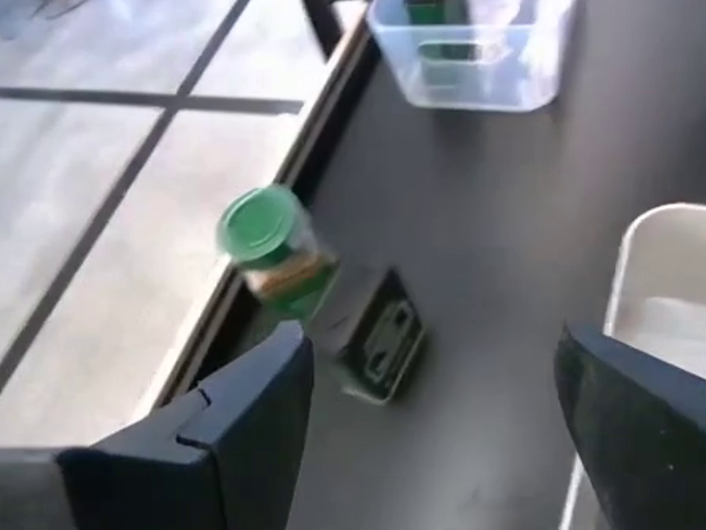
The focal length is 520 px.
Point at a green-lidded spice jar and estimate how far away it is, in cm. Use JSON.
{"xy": [287, 263], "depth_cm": 26.4}
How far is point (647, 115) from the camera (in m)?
0.369
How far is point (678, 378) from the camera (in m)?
0.076
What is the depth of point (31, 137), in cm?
216.3
